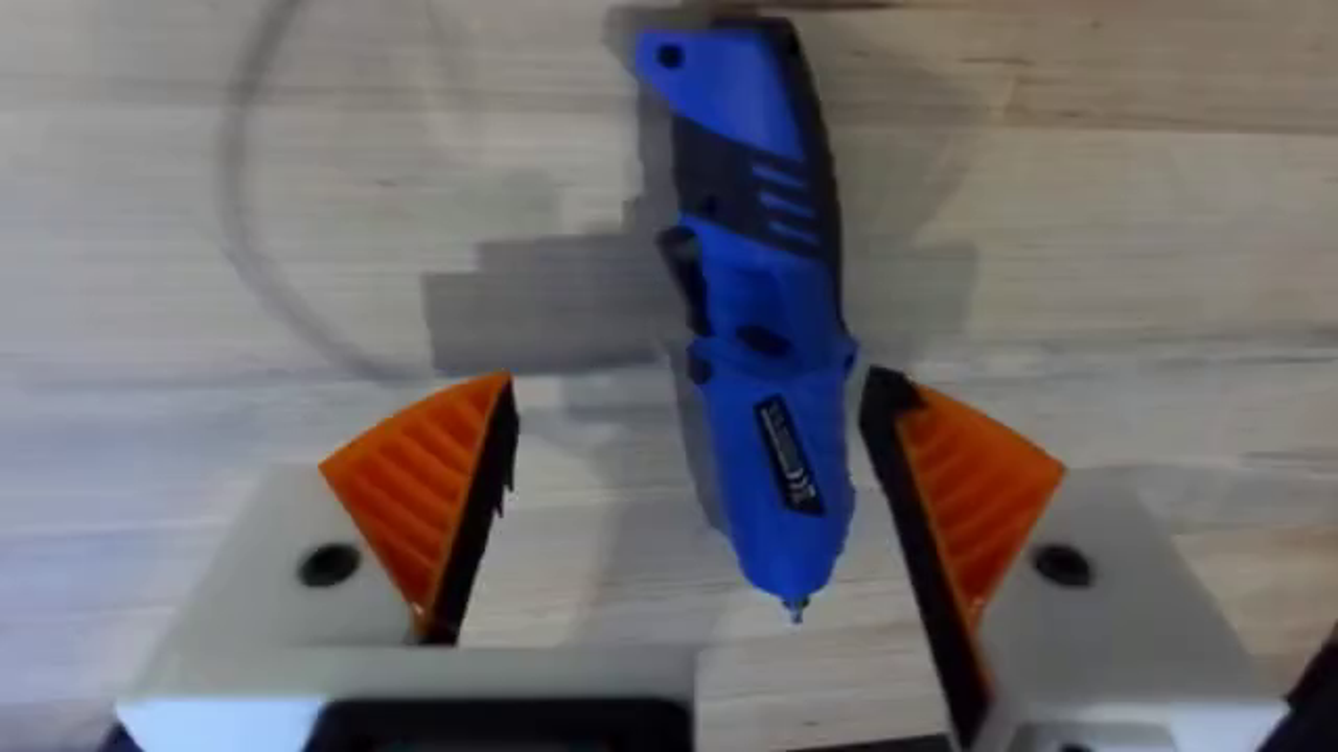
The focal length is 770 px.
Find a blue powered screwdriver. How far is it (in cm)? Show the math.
Pixel: (749, 249)
Edges: (693, 329), (838, 310)
Span in pixels = sqrt((838 - 693)^2 + (329 - 310)^2) = 146 px
Actual span ≈ 4.3 cm
Distance from the camera = focal length * actual span / span in pixels = 770 * 4.3 / 146 = 22.7 cm
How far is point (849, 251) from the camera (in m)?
0.26
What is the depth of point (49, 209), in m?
0.21
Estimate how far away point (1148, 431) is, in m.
0.32
